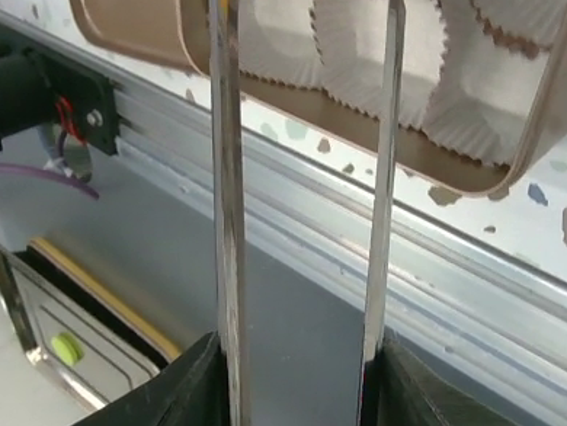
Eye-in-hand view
**Question:** What's the camera's distance to the point at (111, 105)? Tell me briefly.
**Answer:** That's 0.483 m.

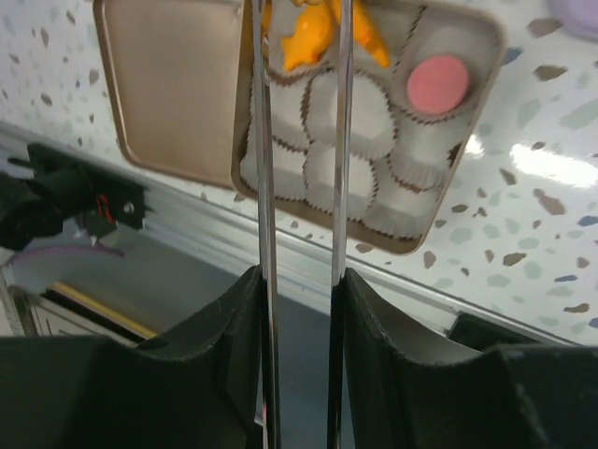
**Question:** What's the camera's distance to the point at (308, 277)? Tell me briefly.
**Answer:** That's 0.436 m.

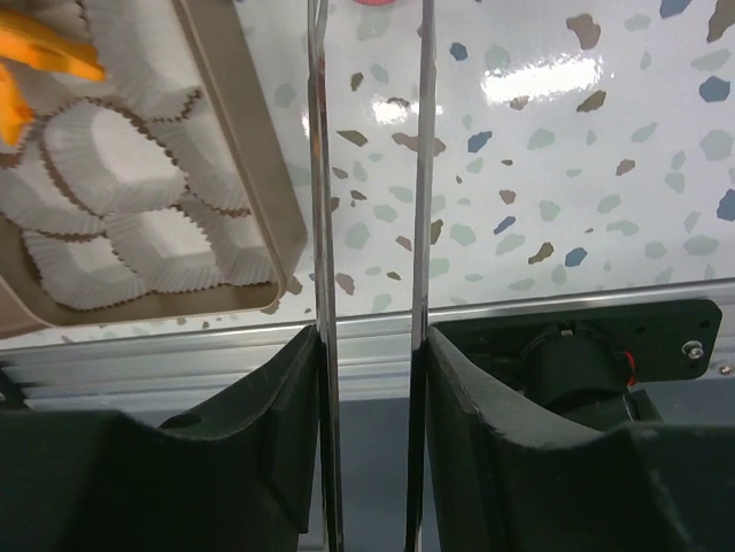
**Question:** What's the camera's distance to the point at (273, 377)? Tell me briefly.
**Answer:** That's 0.098 m.

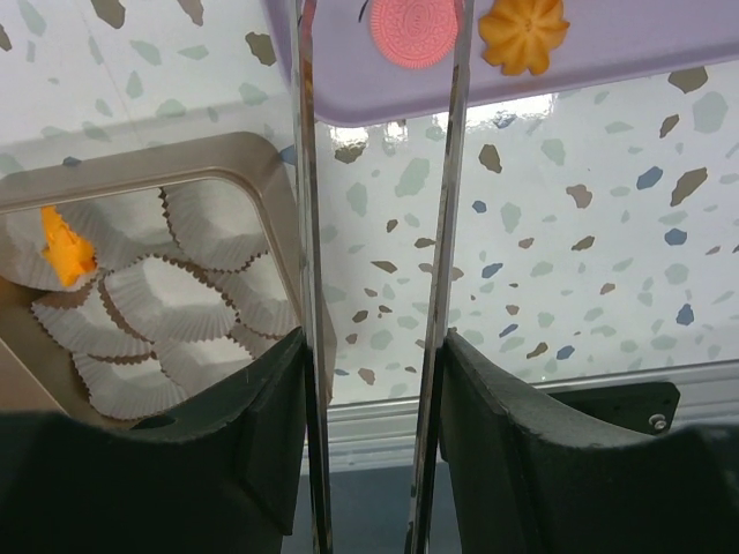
**Question:** What's the camera's distance to the point at (357, 306)? Tell me briefly.
**Answer:** That's 0.328 m.

